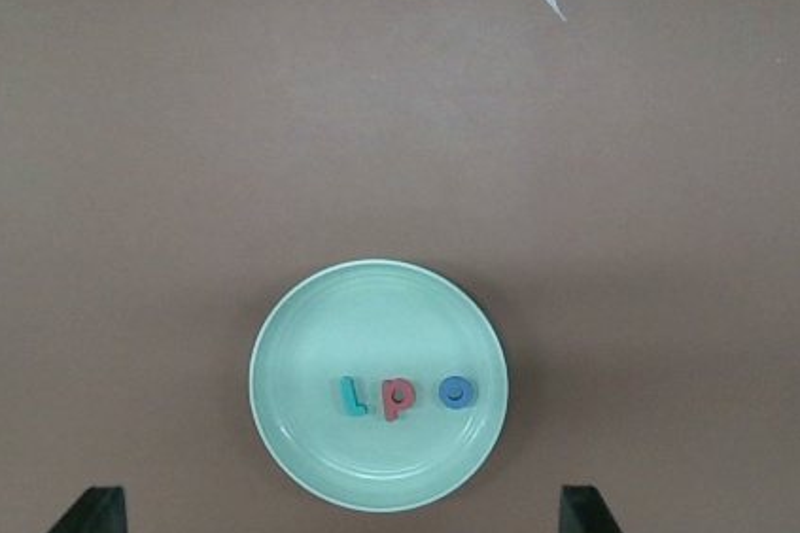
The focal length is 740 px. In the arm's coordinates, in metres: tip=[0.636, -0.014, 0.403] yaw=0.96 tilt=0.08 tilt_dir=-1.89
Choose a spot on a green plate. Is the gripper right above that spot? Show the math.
Green plate: pixel (367, 326)
Where the gripper would land: (419, 246)
Offset right in the image ≈ -0.041 m
Offset up in the image ≈ -0.062 m
Image right, in the arm's axes = (cos(yaw), sin(yaw)) = (cos(0.96), sin(0.96)) = (0.574, 0.819)
Image up, in the arm's axes = (-sin(yaw), cos(yaw)) = (-0.819, 0.574)
Move = offset right × image right + offset up × image up = -0.041 × (0.574, 0.819) + (-0.062) × (-0.819, 0.574) = (0.027, -0.069) m
Target = tip + move = (0.636, -0.014) + (0.027, -0.069) = (0.663, -0.083) m
Length of the move = √(0.027² + (-0.069)²) = 0.074 m
Lined up (within 0.02 m)? 0.074 ≥ 0.02, so no
